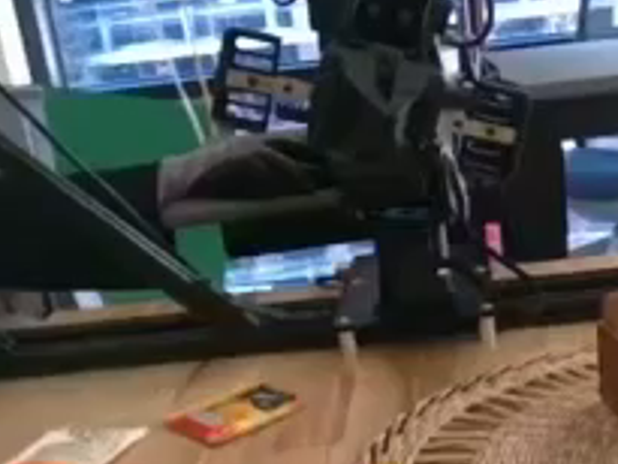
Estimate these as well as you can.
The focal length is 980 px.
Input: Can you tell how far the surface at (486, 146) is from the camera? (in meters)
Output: 0.597
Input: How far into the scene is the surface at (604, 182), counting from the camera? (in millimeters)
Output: 3252
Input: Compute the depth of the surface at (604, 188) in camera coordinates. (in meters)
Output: 3.258
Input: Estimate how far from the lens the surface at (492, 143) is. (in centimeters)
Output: 59.6
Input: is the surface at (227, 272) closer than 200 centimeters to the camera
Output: yes
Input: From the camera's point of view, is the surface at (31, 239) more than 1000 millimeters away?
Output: no
